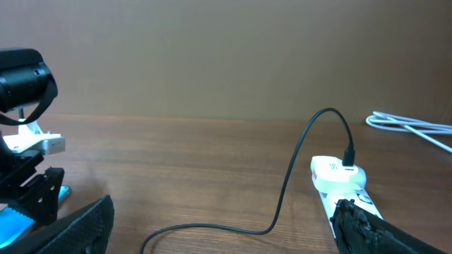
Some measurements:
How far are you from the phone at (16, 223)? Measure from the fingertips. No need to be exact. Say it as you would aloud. Three hundred seventy-one millimetres
